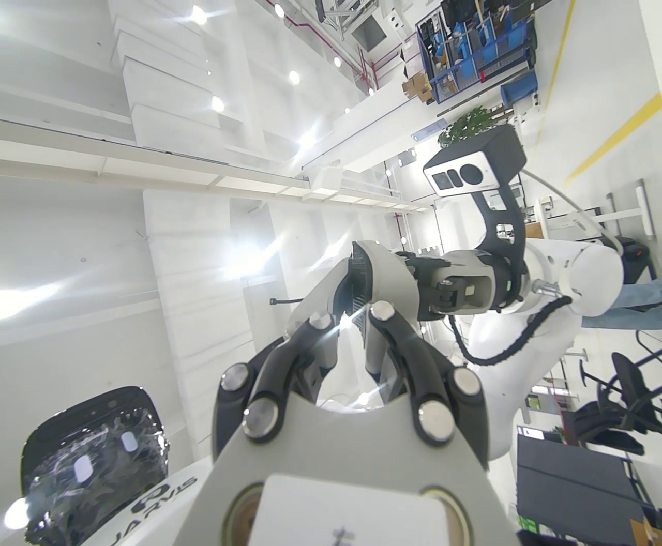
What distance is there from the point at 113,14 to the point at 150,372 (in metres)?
5.394

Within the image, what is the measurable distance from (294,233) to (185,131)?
2685 mm

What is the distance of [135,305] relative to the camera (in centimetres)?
372.7

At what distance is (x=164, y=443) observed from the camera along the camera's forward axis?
17.22 inches

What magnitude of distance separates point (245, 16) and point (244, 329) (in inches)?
251.26

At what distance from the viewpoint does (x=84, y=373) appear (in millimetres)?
3320

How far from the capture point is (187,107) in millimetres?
3881

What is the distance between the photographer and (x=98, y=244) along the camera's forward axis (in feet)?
11.629

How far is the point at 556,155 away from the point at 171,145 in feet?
19.792

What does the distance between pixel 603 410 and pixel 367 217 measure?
620.7cm

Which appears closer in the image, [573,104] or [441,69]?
[573,104]

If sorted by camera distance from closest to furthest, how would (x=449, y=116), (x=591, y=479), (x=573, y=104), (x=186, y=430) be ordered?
(x=573, y=104) → (x=591, y=479) → (x=186, y=430) → (x=449, y=116)

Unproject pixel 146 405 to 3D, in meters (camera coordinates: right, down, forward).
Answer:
(-0.412, 0.301, 0.464)

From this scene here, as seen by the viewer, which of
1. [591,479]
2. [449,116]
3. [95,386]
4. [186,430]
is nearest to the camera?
[591,479]

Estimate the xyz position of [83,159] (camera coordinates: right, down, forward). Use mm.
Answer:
(-3597, -1290, 3086)

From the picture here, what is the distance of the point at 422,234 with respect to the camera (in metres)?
7.638

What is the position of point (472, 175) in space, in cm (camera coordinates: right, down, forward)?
(9.3, -6.1, 17.5)

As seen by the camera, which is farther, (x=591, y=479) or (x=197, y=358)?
(x=197, y=358)

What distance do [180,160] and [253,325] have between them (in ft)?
10.759

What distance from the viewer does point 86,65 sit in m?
3.236

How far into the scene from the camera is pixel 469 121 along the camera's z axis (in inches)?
186.62

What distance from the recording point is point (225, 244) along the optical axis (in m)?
4.690

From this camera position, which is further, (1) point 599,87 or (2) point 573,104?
(2) point 573,104
